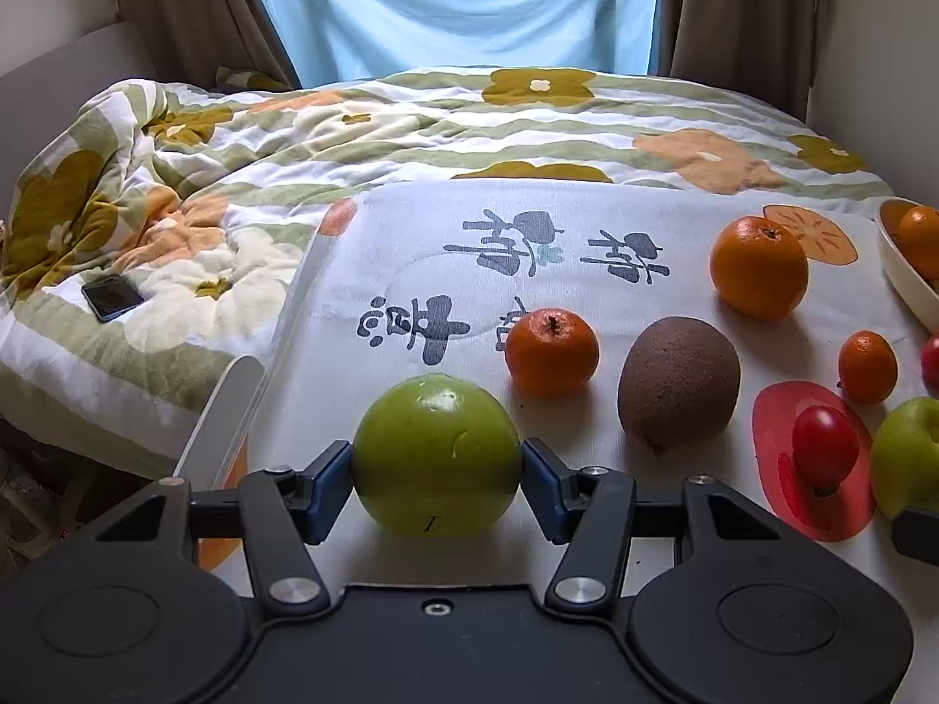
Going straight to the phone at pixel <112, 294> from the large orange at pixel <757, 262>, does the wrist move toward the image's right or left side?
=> left
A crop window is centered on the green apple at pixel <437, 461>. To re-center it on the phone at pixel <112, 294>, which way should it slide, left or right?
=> left
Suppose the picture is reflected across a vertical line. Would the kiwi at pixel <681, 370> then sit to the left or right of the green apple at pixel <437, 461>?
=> left
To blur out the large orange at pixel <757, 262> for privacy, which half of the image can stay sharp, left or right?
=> left
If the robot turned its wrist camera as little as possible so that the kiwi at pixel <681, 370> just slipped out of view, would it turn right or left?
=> left
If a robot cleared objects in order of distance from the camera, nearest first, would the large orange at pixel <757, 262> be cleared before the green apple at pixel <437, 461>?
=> no
